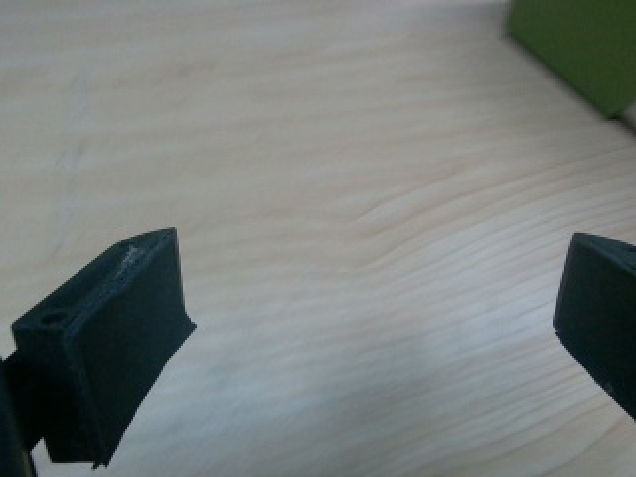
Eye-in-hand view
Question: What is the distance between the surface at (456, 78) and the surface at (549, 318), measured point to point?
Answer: Roughly 17.4 centimeters.

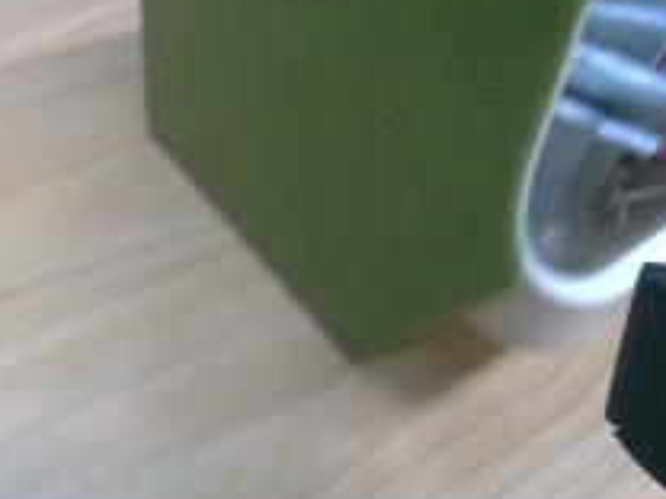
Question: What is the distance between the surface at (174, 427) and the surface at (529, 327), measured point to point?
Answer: Roughly 8.9 centimeters.

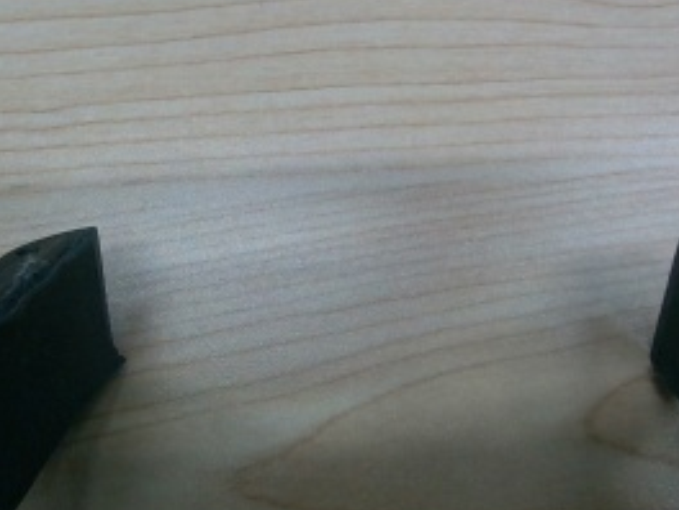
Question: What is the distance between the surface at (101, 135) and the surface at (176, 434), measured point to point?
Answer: Roughly 6.3 centimeters.

